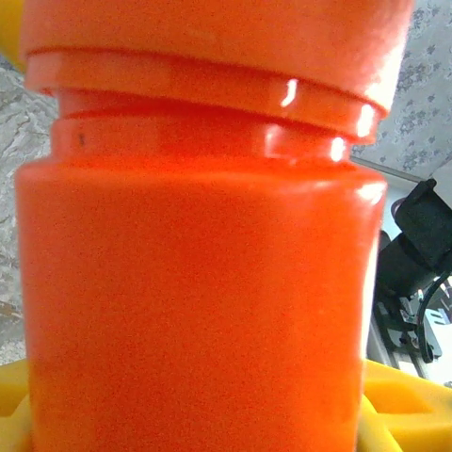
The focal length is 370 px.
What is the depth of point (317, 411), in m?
0.053
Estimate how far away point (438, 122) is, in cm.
65.4
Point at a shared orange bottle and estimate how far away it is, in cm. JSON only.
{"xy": [198, 216], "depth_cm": 4.6}
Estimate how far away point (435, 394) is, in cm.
6.6
